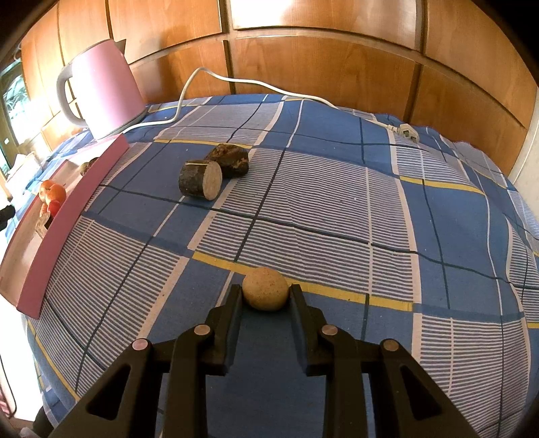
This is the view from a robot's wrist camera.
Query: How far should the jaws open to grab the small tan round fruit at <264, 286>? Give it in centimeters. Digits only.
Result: 2.6
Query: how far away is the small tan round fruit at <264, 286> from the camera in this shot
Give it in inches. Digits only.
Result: 4.3
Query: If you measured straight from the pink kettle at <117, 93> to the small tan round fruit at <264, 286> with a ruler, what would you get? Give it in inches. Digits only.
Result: 18.7
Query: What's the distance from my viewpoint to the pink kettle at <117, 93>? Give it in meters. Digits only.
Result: 0.271
